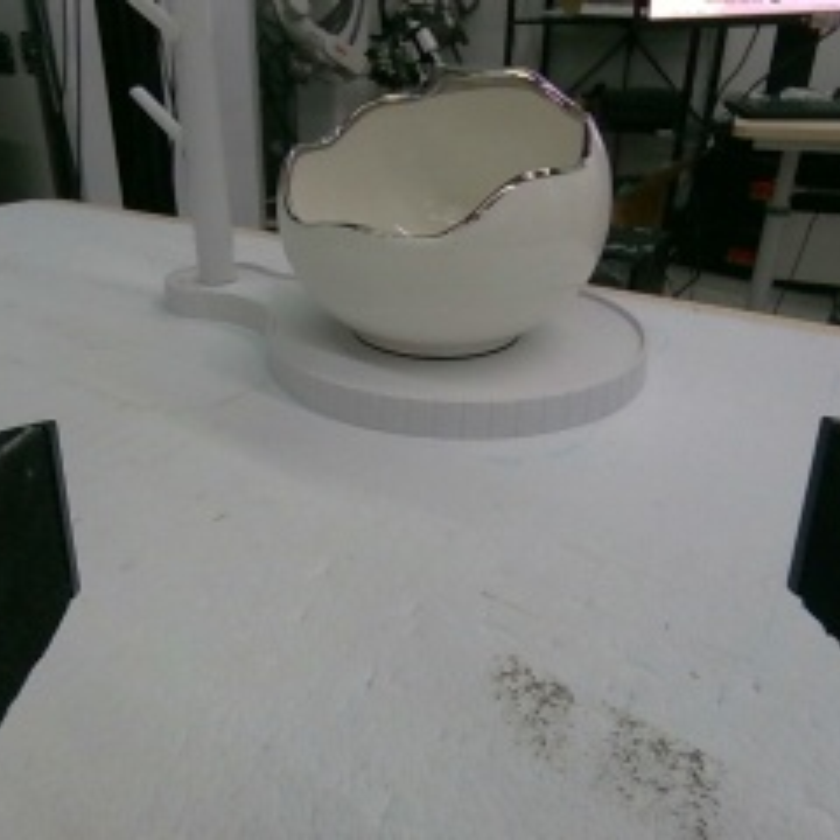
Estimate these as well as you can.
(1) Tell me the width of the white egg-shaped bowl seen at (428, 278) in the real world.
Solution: 4.7 in
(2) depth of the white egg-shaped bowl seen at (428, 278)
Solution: 10.5 in
